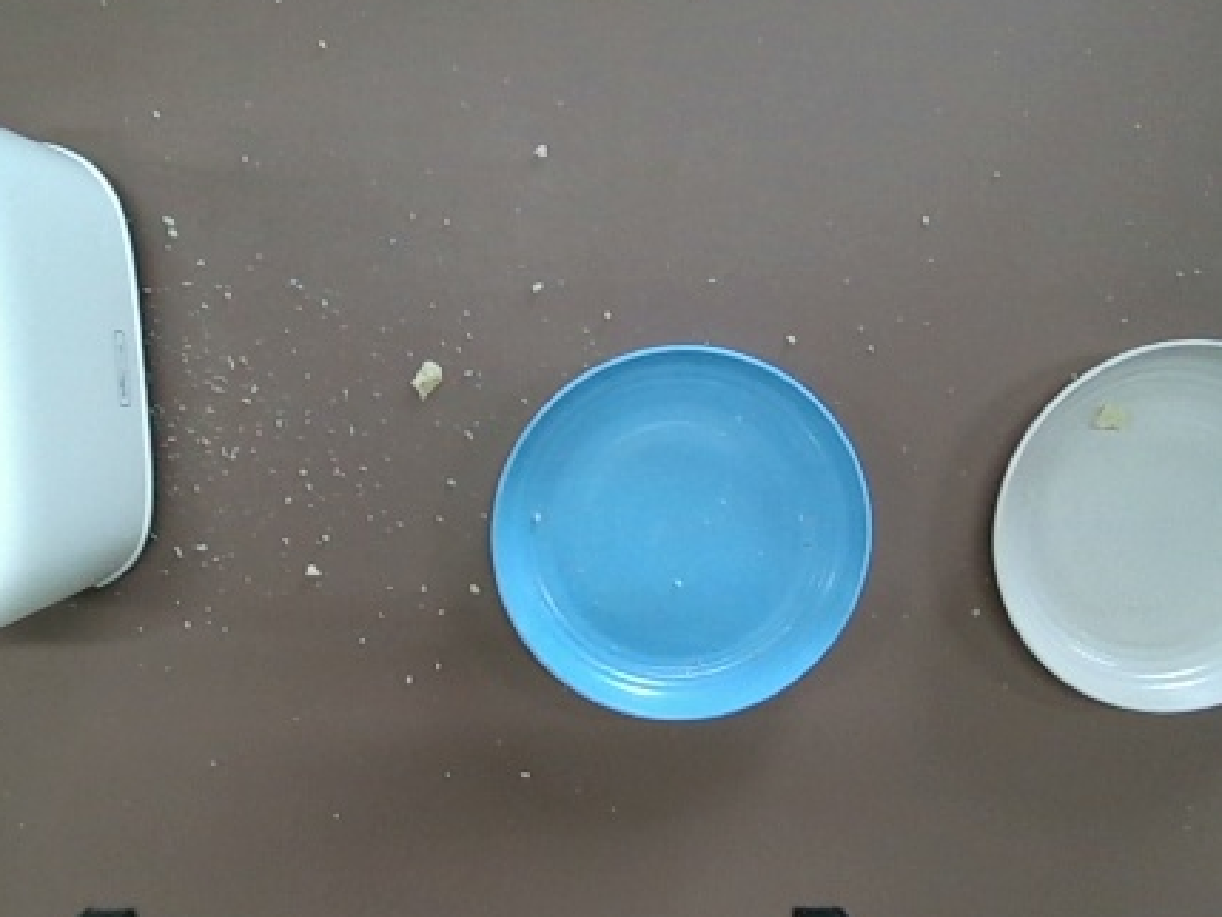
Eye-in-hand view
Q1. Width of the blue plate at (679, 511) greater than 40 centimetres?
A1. no

